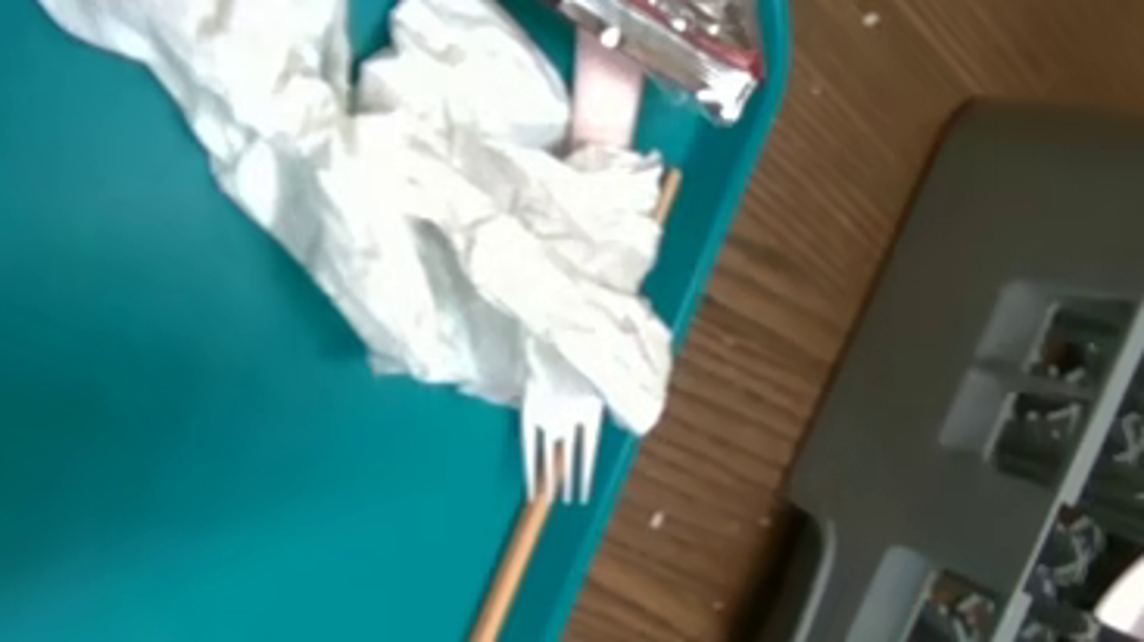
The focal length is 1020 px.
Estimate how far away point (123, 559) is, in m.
0.246
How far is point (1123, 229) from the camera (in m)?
0.309
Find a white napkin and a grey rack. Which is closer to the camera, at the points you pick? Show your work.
White napkin: pixel (478, 241), depth ≈ 23.6 cm
Grey rack: pixel (1126, 294), depth ≈ 30.1 cm
Depths: 23.6 < 30.1
Closer to the camera: white napkin
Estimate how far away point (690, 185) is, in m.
0.306
